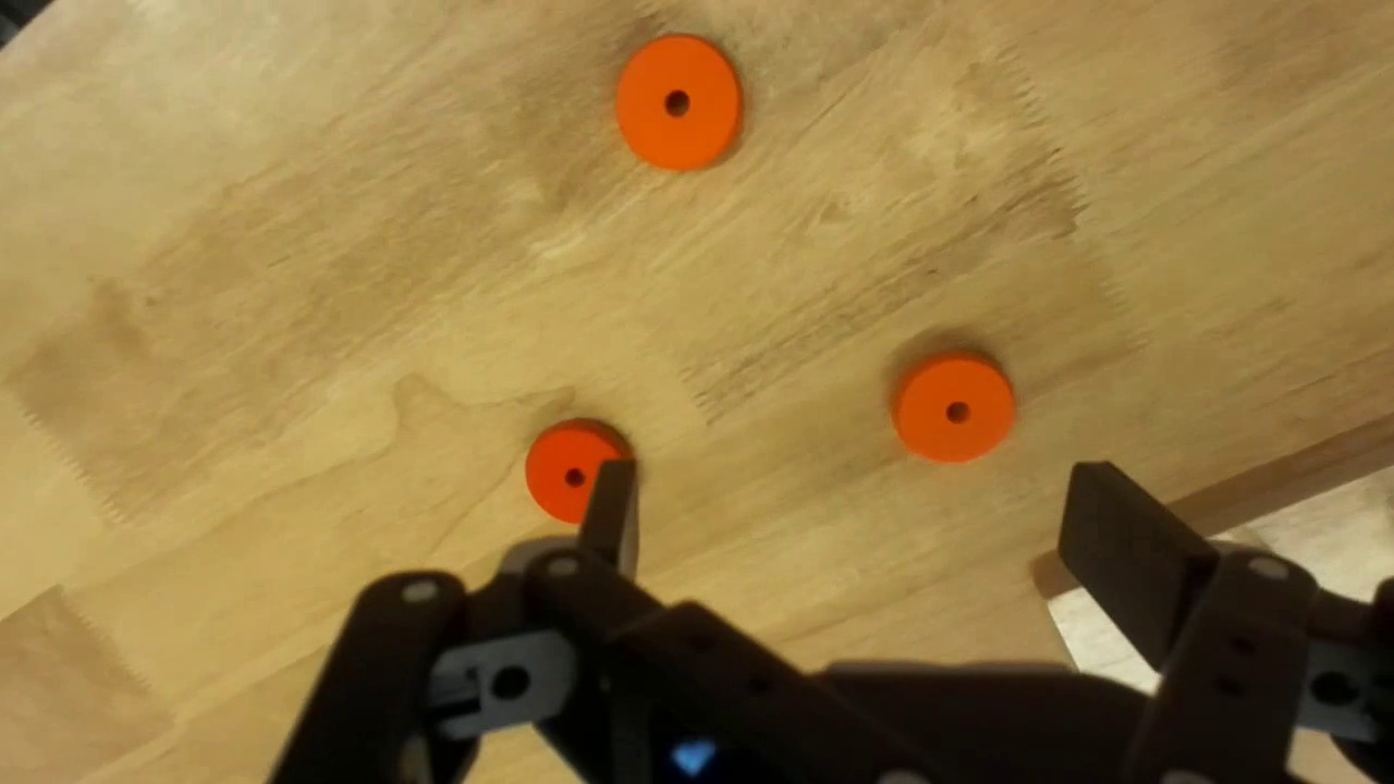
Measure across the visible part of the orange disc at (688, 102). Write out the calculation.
Actual size ≈ 3.6 cm
Endpoints: (615, 102), (742, 102)
Size in the image = 742 − 615 = 127 px
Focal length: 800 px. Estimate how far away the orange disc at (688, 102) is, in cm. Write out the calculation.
Distance = focal length × actual size / size in the image = 800 × 3.6 / 127 = 22.7 cm
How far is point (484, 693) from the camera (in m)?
0.112
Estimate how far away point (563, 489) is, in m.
0.273
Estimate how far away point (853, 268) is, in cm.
25.0
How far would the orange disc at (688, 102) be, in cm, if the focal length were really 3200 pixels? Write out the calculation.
Distance = focal length × actual size / size in the image = 3200 × 3.6 / 127 = 90.7 cm
